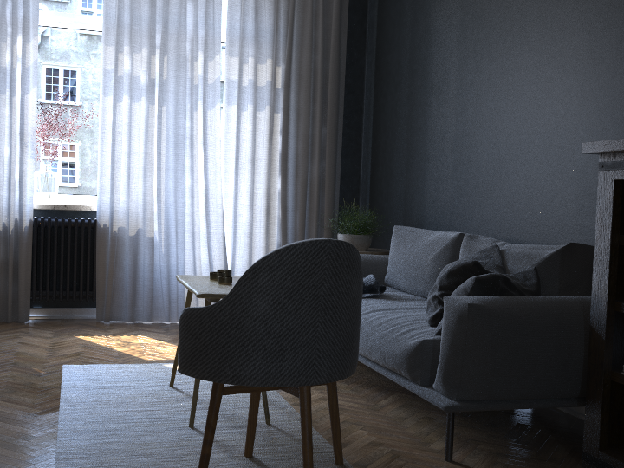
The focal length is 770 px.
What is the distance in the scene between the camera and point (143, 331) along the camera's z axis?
5189 mm

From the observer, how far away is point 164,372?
13.1 ft

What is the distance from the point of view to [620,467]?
8.59ft

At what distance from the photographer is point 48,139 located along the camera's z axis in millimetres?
5474

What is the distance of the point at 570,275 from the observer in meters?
3.17

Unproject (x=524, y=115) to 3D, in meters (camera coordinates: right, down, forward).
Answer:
(1.09, -0.61, 4.00)

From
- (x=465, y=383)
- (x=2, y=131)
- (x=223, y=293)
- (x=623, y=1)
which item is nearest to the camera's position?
(x=465, y=383)

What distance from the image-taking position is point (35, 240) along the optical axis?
5358mm

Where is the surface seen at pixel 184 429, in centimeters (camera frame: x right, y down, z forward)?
(-51, 77, 302)

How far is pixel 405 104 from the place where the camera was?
5.44 metres

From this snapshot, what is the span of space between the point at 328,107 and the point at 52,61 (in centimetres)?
210

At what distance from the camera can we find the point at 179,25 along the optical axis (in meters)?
5.54

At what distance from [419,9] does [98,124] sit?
251 centimetres

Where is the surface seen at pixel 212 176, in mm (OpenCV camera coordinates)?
(-729, -423, 5625)

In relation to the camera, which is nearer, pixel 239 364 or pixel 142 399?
pixel 239 364

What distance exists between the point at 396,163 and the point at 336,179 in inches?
23.7

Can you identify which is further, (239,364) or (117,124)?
(117,124)

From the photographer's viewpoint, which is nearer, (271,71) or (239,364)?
(239,364)

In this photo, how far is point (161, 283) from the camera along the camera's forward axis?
557cm

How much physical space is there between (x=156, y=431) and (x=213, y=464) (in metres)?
0.43

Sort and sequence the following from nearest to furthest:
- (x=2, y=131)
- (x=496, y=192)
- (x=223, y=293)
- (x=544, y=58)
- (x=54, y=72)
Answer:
(x=223, y=293) → (x=544, y=58) → (x=496, y=192) → (x=2, y=131) → (x=54, y=72)

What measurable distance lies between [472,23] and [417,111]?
84cm

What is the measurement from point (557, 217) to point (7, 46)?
3793 mm
